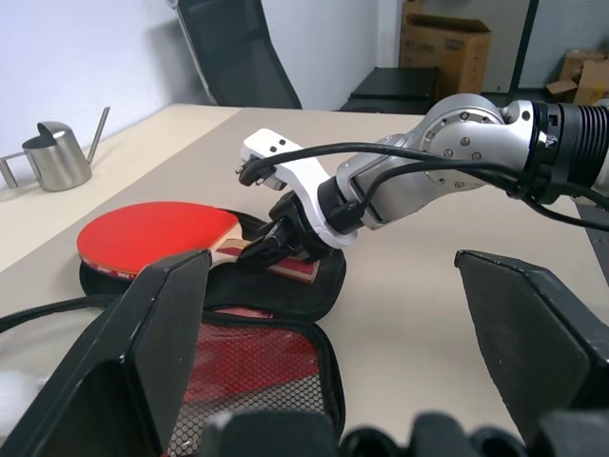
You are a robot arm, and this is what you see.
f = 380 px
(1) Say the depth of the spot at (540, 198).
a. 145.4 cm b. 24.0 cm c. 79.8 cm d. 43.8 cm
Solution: b. 24.0 cm
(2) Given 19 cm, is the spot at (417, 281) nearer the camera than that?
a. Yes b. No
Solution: b. No
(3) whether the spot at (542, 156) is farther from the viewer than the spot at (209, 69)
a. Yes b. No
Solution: b. No
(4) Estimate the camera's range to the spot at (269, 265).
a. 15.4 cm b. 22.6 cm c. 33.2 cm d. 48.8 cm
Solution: c. 33.2 cm
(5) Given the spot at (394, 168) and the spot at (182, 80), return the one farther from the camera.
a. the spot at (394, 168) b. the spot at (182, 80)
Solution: b. the spot at (182, 80)
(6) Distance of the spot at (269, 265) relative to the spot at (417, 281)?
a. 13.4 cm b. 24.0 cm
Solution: a. 13.4 cm
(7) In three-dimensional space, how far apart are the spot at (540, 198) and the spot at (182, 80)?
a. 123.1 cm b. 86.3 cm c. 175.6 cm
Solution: b. 86.3 cm
